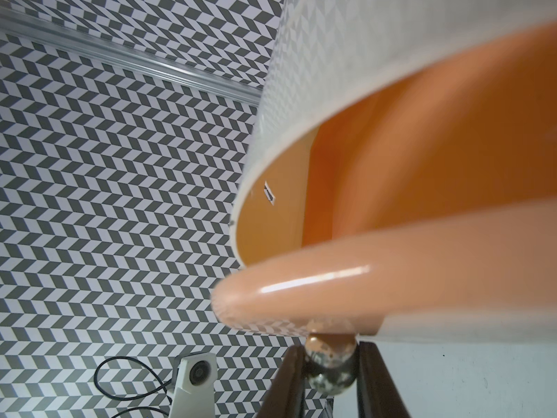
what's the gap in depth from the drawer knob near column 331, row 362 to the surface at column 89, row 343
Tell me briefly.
Roughly 47.9 cm farther from the camera.
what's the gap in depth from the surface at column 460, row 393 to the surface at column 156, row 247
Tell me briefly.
Roughly 36.8 cm farther from the camera.
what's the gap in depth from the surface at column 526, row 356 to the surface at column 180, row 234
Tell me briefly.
Roughly 42.9 cm farther from the camera.
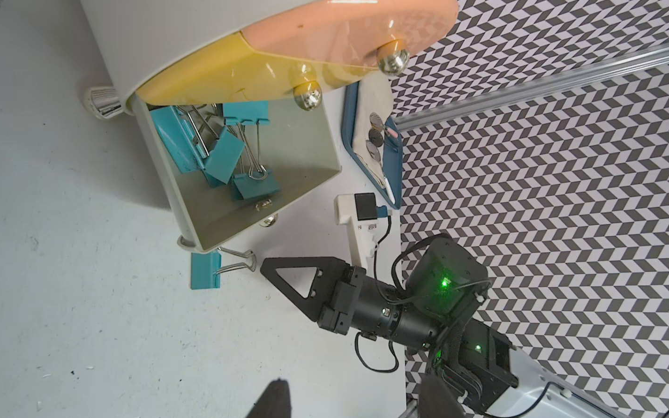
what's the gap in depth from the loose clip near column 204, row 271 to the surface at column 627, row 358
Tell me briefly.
Roughly 34.4 cm farther from the camera.
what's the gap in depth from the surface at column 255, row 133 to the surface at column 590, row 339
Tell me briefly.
Roughly 33.2 cm farther from the camera.
